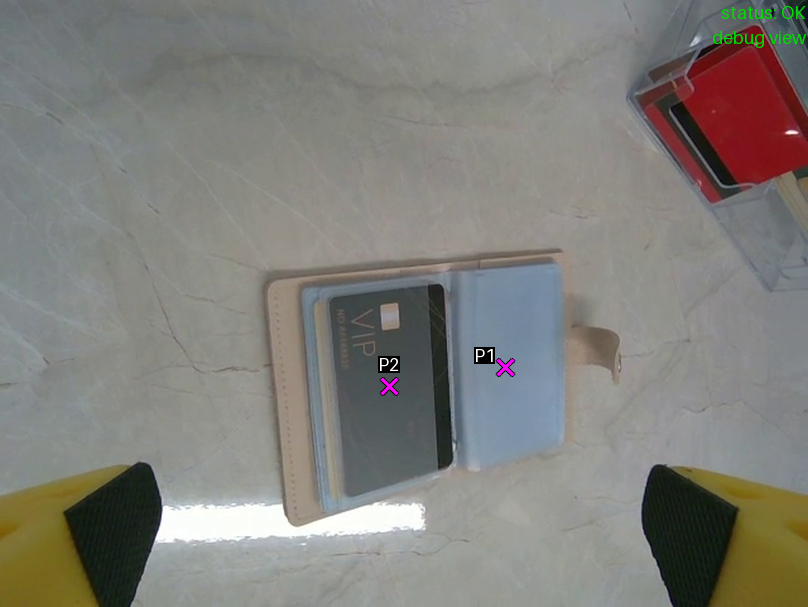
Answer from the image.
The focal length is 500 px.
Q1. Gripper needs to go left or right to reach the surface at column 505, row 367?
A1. right

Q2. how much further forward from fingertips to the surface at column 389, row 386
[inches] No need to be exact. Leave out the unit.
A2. 4

